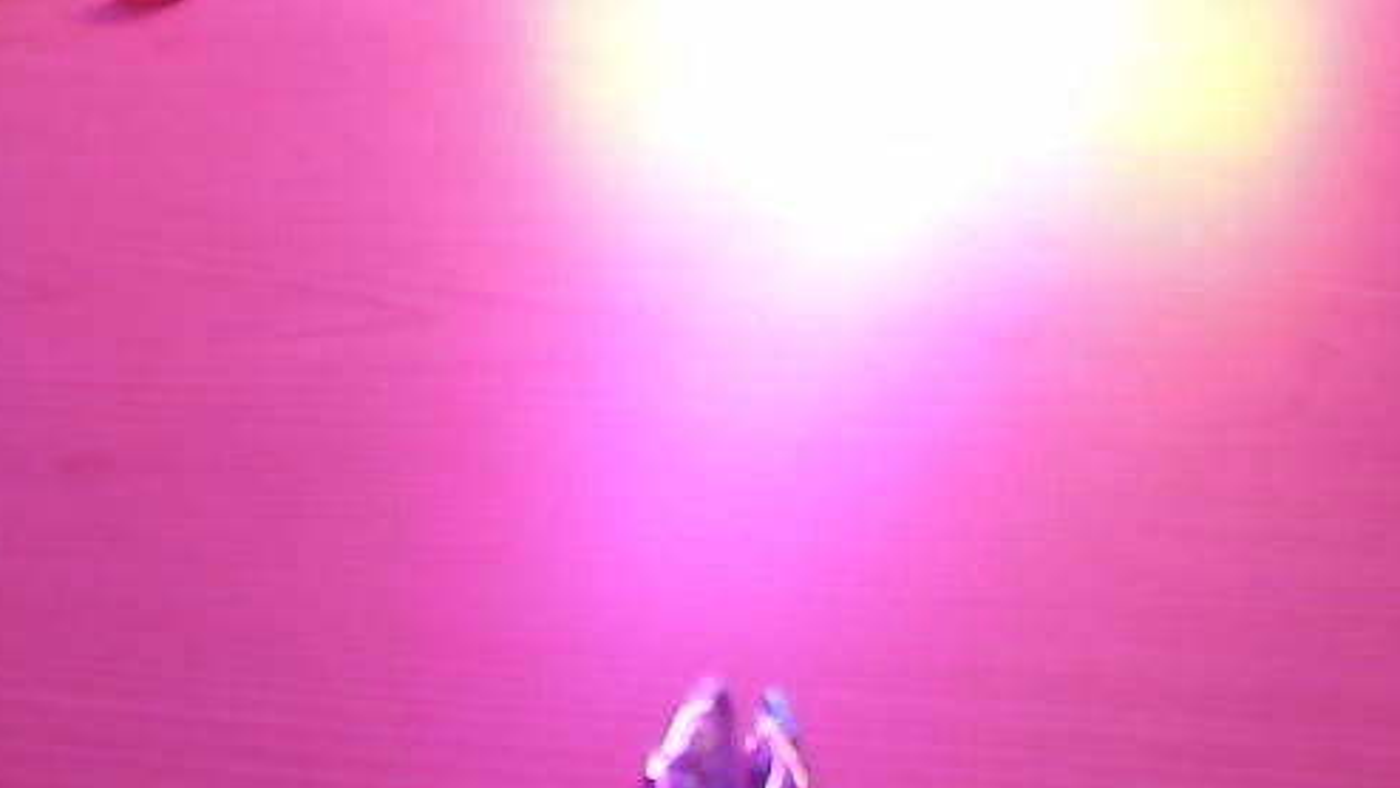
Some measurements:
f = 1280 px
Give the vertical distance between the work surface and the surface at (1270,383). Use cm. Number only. 0.0
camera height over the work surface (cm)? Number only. 22.2
